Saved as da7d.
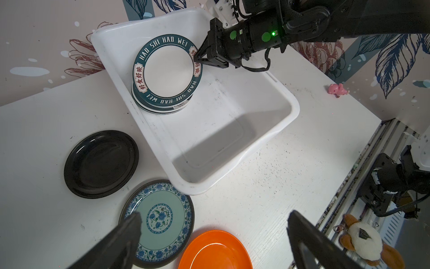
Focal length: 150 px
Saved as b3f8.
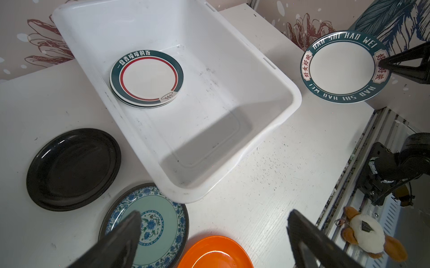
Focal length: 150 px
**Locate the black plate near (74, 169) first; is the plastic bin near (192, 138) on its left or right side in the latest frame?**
right

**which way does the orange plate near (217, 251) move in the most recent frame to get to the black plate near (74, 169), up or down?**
up

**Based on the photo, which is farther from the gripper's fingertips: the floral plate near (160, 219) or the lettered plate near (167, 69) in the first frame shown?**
the lettered plate

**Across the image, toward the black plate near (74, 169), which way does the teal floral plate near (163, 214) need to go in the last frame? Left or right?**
left

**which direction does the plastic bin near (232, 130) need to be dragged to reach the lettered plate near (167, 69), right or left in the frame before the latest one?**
left

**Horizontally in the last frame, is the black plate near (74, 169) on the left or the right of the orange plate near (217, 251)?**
left

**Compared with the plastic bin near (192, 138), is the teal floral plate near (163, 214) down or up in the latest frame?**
down

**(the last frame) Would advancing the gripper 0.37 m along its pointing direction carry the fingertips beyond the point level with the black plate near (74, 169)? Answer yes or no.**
yes

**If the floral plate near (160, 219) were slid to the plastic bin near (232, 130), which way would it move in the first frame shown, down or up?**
up

